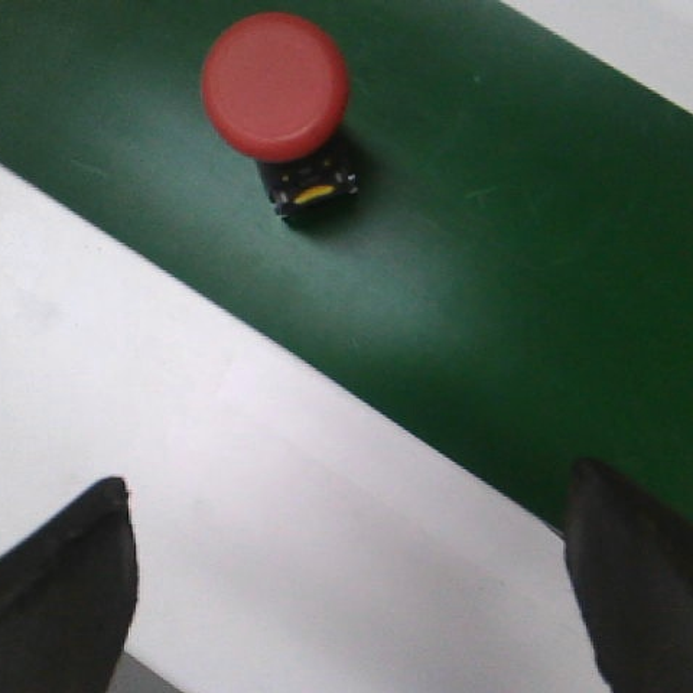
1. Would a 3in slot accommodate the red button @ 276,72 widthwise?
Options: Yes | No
Yes
